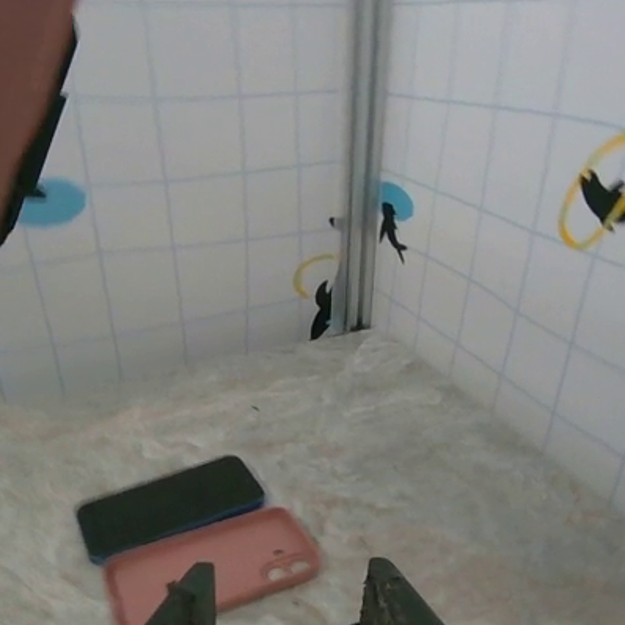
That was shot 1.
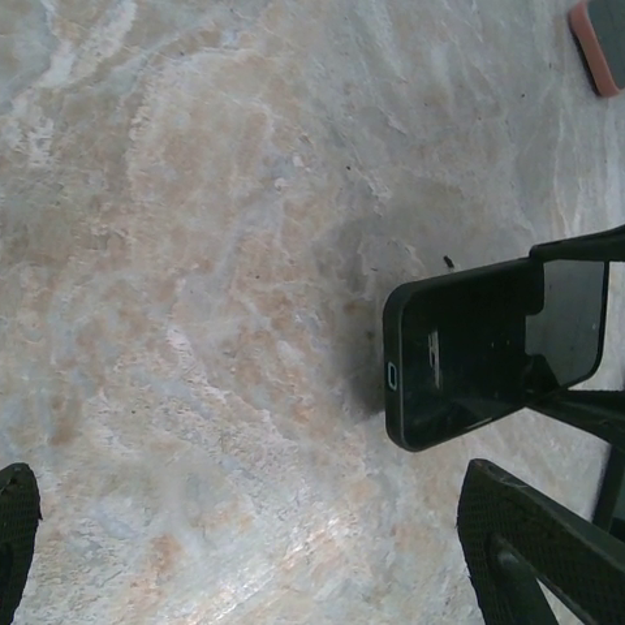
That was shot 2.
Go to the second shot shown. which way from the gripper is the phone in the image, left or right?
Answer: right
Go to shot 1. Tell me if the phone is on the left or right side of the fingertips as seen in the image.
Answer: left
